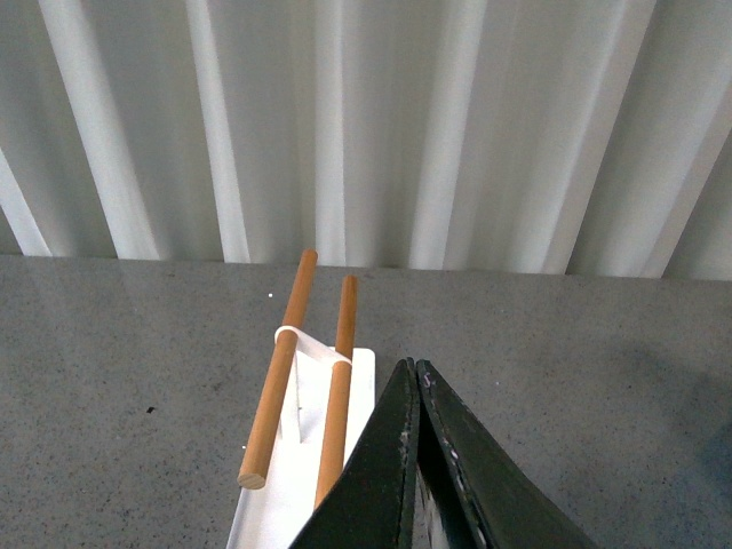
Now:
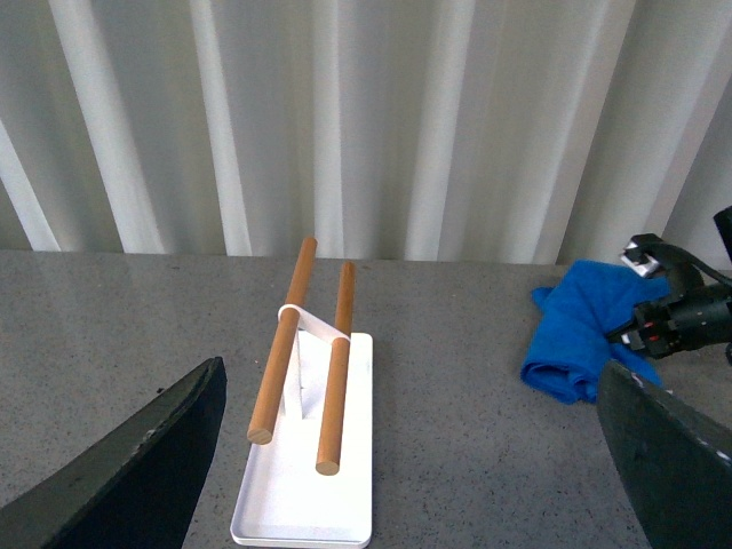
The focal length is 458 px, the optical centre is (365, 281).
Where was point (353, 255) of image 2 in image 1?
[356, 263]
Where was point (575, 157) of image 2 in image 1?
[589, 164]
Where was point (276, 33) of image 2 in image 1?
[276, 32]
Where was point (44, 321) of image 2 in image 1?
[31, 333]
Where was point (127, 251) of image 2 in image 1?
[121, 256]
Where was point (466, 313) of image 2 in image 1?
[472, 327]
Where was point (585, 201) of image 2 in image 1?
[597, 209]
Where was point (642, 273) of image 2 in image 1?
moved
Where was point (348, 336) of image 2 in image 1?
[349, 359]
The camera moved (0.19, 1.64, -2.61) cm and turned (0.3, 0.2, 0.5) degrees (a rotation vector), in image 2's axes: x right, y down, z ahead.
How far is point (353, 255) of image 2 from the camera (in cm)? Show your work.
Match in image 1: (356, 263)
Lens distortion: small
Without the rotation = (356, 263) rotated by (-0.3, -0.2, -0.5) degrees = (354, 265)
Parallax in y = 265 - 255 = 10 px
Pixels from centre = 265 - 281 = -16 px
Depth = (focal length * move down - pixels from centre * move ahead) / parallax = (458 * 1.64 - (-16) * (-2.61)) / 10 = (751.12 - 41.76) / 10 = 709.36 / 10 = 70.9 cm
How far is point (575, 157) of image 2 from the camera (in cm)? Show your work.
Match in image 1: (589, 164)
Lens distortion: small
Without the rotation = (589, 164) rotated by (-0.3, -0.2, -0.5) degrees = (586, 165)
Parallax in x = 586 - 575 = 11 px
Pixels from centre = 586 - 365 = 221 px
Depth = (focal length * move right - pixels from centre * move ahead) / parallax = (458 * 0.19 - 221 * (-2.61)) / 11 = (87.02 - (-576.81)) / 11 = 663.83 / 11 = 60.3 cm
